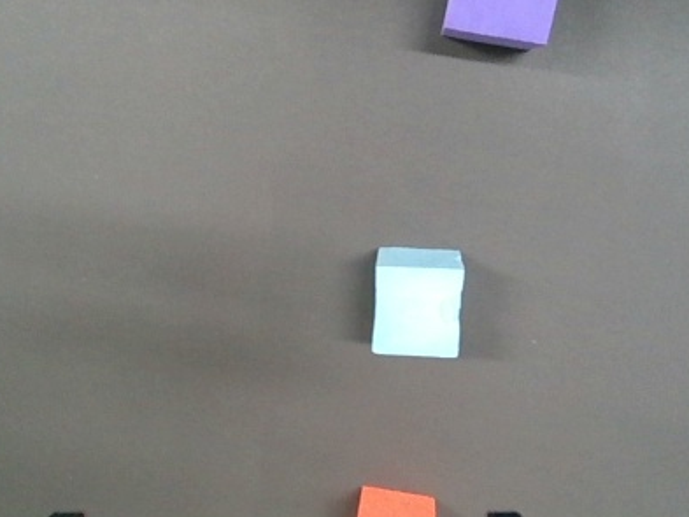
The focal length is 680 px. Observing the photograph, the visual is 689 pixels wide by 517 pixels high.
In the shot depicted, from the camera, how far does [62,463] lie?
578 millimetres

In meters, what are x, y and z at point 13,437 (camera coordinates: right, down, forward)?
(-0.293, 0.158, 0.577)

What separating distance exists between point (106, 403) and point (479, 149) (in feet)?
1.196

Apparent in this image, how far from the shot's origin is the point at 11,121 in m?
0.514

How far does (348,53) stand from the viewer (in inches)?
18.85

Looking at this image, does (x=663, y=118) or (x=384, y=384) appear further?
(x=384, y=384)

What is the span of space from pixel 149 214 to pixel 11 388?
205 mm

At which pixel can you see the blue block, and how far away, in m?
[418,302], 0.452 m

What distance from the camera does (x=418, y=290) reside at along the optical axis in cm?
45.0

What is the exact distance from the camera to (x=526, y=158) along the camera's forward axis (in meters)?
0.482

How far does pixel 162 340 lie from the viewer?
1.777 ft

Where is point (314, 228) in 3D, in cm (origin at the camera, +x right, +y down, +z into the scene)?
(-2.3, -2.2, 50.9)

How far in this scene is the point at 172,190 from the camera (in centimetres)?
51.3

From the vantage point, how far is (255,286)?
0.523 m

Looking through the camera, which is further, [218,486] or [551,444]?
[218,486]

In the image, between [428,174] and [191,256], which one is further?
[191,256]

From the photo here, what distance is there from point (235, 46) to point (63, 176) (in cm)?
16.8

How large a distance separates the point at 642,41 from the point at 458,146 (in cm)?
13.5
